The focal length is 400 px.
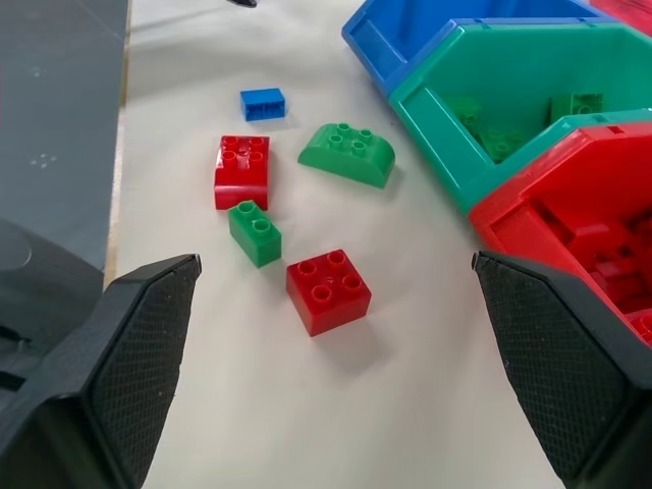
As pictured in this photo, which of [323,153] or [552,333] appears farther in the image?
[323,153]

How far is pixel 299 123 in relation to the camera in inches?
12.89

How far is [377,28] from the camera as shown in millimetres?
350

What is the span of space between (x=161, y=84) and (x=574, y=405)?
37.6 cm

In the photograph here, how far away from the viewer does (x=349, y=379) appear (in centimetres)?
18.7

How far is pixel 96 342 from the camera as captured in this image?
6.2 centimetres

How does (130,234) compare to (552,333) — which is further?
(130,234)

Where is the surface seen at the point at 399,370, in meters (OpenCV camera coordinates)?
(0.038, 0.061, 0.192)

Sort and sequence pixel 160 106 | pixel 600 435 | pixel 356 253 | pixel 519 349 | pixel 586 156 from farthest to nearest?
pixel 160 106
pixel 356 253
pixel 586 156
pixel 519 349
pixel 600 435

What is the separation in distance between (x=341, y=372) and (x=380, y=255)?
7.8cm

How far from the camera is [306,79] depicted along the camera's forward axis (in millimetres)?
380

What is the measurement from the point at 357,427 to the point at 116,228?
172 millimetres

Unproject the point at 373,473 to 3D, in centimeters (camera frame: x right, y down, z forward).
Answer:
(2.1, 9.2, 16.0)

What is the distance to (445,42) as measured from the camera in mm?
263

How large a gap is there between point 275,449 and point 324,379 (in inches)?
1.46

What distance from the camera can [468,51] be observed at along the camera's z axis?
0.27 metres

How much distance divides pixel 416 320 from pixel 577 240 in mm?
91

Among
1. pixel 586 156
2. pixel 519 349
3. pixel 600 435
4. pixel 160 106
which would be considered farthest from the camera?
pixel 160 106

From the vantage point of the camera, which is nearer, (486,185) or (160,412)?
(160,412)

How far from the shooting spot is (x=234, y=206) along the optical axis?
0.25 m

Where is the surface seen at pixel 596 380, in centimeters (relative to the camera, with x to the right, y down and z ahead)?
(4.3, 2.1, 6.2)

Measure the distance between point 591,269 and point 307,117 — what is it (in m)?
0.23

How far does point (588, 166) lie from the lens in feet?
0.65
